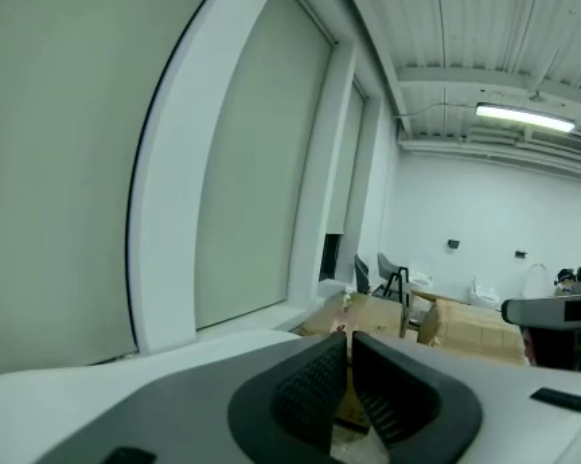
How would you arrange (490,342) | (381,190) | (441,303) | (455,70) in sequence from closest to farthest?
(490,342), (441,303), (455,70), (381,190)

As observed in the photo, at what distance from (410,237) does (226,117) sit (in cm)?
320.8

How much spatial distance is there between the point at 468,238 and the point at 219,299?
348.3 cm

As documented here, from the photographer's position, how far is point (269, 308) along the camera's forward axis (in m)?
1.447

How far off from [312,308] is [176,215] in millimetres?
1203

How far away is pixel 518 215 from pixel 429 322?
9.573ft

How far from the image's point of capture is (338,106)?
136.0 centimetres

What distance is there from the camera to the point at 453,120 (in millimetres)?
2183

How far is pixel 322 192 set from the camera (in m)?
1.425

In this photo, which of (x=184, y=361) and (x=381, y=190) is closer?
(x=184, y=361)

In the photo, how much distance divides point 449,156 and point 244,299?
363.1 cm

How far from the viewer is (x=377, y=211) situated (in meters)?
2.499

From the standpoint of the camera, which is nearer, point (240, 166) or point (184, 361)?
point (184, 361)

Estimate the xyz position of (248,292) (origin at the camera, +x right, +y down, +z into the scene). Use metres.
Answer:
(-0.275, 0.380, 1.295)

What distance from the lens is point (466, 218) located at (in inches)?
97.53

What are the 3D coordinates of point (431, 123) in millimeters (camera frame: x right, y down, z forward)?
(2159, -1803, 2501)

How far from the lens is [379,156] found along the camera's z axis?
2.235m

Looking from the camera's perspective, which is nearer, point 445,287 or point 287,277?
point 287,277

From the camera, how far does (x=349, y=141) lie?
195.5 cm

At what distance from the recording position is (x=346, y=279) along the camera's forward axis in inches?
87.85

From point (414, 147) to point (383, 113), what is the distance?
42.50 inches

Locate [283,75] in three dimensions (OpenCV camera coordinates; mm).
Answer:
(-96, -994, 1140)

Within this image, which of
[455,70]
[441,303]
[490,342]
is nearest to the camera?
[490,342]
